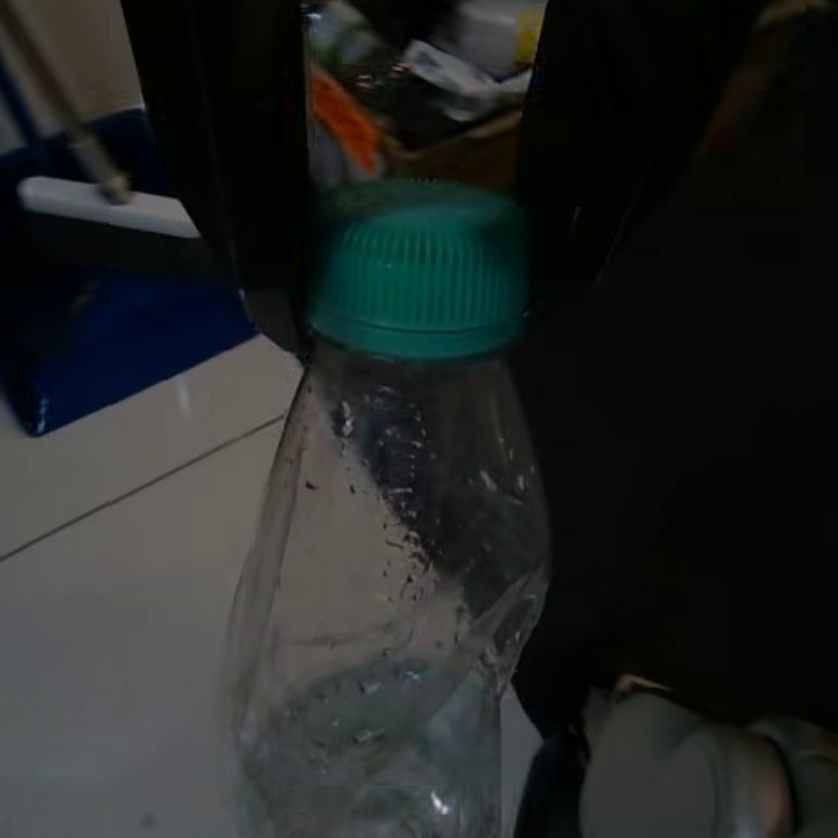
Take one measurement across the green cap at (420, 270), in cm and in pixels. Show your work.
Real size ≈ 2.6 cm
Opposite edges: (316, 260), (529, 281)
Size in pixels = √((529 - 316)² + (281 - 260)²) = 214 px
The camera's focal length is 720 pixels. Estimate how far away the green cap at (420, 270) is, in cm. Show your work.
Distance = focal length × real size / size in pixels = 720 × 2.6 / 214 = 8.7 cm
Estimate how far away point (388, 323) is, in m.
0.084
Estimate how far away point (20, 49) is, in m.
0.526
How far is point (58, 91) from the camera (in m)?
0.564
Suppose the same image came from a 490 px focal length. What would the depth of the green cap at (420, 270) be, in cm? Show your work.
Distance = focal length × real size / size in pixels = 490 × 2.6 / 214 = 6.0 cm
